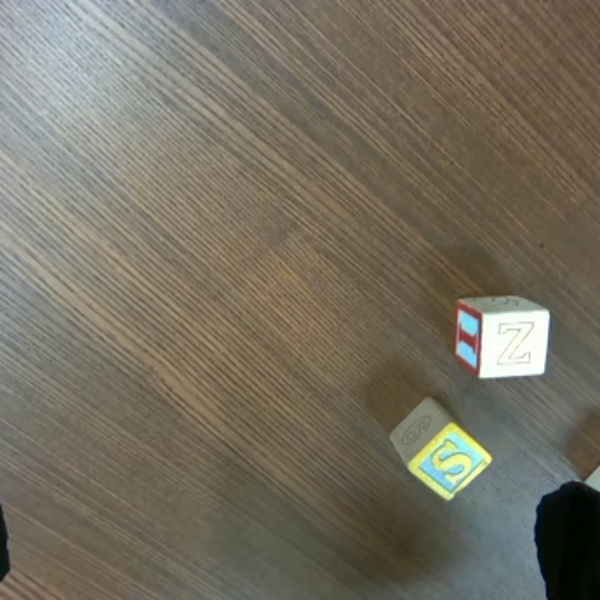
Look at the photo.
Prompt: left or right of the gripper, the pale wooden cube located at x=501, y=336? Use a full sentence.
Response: Measured against the claw, the pale wooden cube located at x=501, y=336 lies right.

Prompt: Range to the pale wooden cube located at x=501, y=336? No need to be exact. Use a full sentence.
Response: The depth of the pale wooden cube located at x=501, y=336 is 24 cm.

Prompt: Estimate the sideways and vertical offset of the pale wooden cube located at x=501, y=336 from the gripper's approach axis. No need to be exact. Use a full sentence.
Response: The sideways and vertical offset from the gripper's axis to the pale wooden cube located at x=501, y=336 is 9 cm to the right and 4 cm down.

